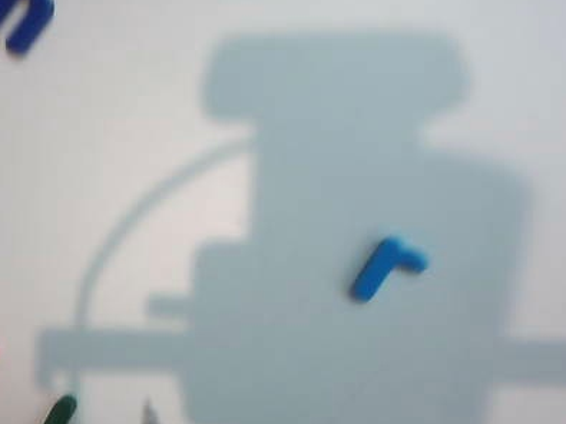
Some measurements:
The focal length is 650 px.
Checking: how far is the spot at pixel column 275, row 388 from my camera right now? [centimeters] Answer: 22.4
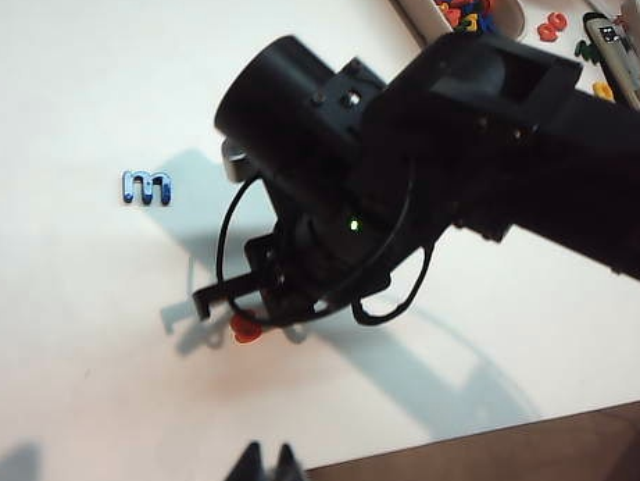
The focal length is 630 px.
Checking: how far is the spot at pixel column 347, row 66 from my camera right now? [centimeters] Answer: 29.3
